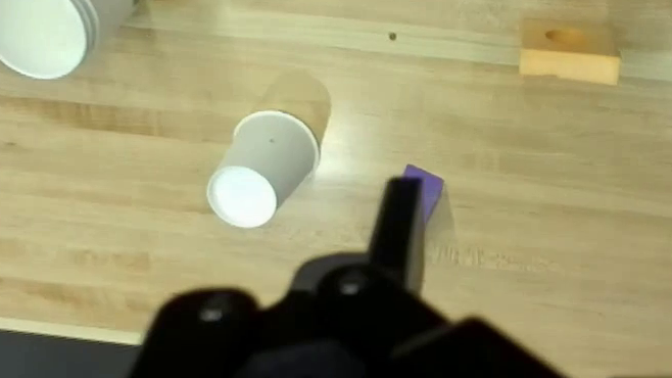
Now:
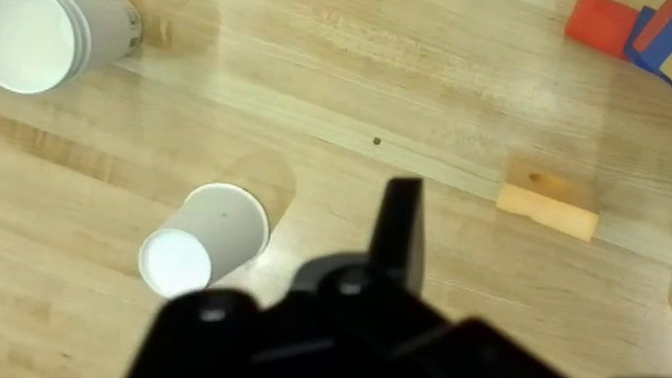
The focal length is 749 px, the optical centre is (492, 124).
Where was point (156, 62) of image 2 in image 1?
[164, 13]
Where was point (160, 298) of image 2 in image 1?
[240, 226]
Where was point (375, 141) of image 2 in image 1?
[390, 36]
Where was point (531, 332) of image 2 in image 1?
[583, 176]
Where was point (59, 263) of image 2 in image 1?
[141, 216]
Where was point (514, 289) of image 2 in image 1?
[557, 142]
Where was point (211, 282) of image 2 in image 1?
[279, 203]
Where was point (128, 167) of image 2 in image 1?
[171, 117]
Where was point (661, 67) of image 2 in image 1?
out of view
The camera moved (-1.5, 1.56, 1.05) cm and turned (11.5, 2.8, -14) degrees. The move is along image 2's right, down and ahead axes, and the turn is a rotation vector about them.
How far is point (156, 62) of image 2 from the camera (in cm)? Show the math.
Same point in image 1: (164, 13)
Lens distortion: small
Corrected for the turn = (164, 13) rotated by (-11.5, -2.8, 14) degrees = (146, 81)
Parallax in y = 81 − 62 = 19 px
Pixels from centre = 81 − 124 = -43 px
Depth = (focal length × move down − pixels from centre × move ahead) ÷ parallax = (749 × 1.56 − (-43) × 1.05) ÷ 19 = (1168.44 − (-45.15)) ÷ 19 = 1213.59 ÷ 19 = 63.9 cm
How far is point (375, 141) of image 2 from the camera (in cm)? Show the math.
Same point in image 1: (390, 36)
Lens distortion: small
Corrected for the turn = (390, 36) rotated by (-11.5, -2.8, 14) degrees = (360, 159)
Parallax in y = 159 − 141 = 18 px
Pixels from centre = 159 − 124 = 35 px
Depth = (focal length × move down − pixels from centre × move ahead) ÷ parallax = (749 × 1.56 − 35 × 1.05) ÷ 18 = (1168.44 − 36.75) ÷ 18 = 1131.69 ÷ 18 = 62.9 cm
